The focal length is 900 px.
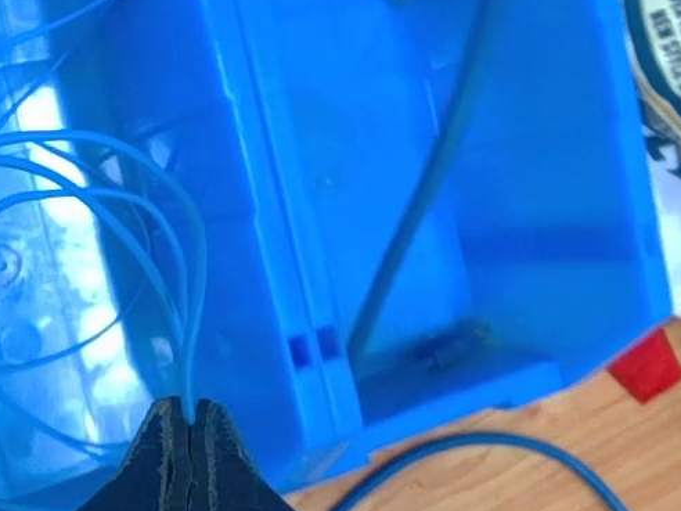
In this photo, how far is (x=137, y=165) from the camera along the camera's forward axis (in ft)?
1.18

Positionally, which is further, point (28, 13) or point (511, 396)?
point (511, 396)

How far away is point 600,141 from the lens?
36.4 cm

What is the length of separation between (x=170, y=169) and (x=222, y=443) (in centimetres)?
22.7

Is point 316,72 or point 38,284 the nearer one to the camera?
point 38,284

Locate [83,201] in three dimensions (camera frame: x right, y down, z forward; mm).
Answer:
(-106, -23, 362)

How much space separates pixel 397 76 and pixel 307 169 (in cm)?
6.5

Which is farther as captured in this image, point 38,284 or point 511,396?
point 511,396

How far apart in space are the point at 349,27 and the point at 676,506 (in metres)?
0.29

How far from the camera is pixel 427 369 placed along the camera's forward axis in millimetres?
423

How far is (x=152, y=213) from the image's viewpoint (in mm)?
354

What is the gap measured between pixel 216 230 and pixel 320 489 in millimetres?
151

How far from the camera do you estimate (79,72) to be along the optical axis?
0.36 metres

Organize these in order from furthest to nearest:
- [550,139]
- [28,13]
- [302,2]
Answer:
[302,2] → [550,139] → [28,13]

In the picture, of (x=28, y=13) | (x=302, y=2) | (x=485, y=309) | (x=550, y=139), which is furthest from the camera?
(x=485, y=309)

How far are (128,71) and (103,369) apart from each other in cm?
12.1

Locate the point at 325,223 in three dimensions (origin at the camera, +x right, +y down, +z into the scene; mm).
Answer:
(-8, -14, 420)

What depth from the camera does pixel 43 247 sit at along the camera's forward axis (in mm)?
355

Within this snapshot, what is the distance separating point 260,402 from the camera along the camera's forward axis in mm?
313

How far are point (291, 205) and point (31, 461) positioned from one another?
0.519 ft

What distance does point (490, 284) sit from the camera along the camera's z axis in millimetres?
438

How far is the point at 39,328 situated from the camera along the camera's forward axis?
35.3 centimetres

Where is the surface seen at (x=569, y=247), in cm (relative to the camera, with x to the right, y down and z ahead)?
(9.2, -0.3, 39.0)
